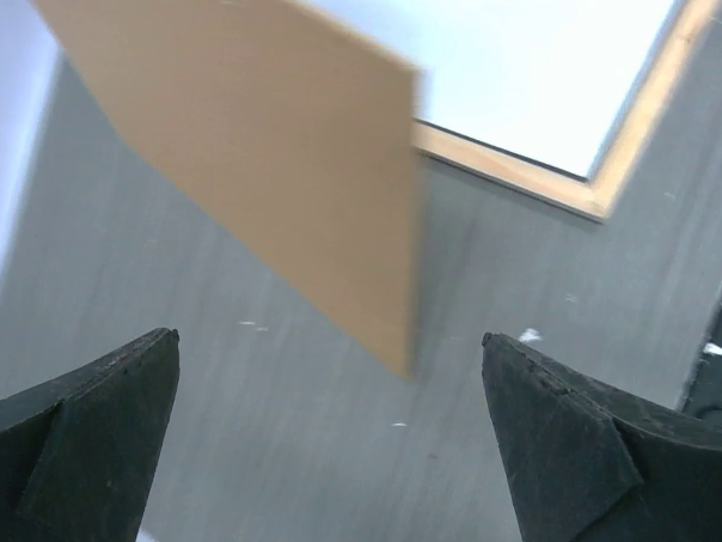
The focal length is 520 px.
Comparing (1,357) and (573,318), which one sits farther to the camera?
(1,357)

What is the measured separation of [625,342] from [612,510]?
301mm

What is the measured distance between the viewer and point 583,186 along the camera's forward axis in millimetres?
358

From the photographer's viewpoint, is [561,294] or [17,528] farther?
[561,294]

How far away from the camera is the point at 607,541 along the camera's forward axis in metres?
0.083

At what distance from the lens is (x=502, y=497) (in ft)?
1.223

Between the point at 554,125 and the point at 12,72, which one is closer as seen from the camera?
the point at 554,125

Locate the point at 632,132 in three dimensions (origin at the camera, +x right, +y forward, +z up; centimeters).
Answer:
(17.8, 34.7, 9.1)

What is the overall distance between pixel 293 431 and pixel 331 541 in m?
0.094

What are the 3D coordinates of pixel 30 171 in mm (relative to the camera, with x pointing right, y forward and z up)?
(-401, 606, 120)

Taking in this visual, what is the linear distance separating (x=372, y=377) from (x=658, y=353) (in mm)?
202

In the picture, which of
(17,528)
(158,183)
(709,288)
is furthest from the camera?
(158,183)

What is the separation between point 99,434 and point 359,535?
14.43 inches

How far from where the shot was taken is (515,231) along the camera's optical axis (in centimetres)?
38.3

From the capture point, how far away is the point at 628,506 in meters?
0.077

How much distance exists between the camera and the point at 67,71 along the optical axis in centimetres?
59.1

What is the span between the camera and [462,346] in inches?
15.44

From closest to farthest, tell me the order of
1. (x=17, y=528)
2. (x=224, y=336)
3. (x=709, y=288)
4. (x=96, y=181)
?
1. (x=17, y=528)
2. (x=709, y=288)
3. (x=224, y=336)
4. (x=96, y=181)

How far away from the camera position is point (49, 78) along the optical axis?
60.4cm

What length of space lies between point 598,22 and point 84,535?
1.324 ft

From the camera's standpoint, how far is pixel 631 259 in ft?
1.155

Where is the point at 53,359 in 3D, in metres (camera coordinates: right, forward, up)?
(-0.350, 0.567, -0.101)

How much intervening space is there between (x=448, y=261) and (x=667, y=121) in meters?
0.171
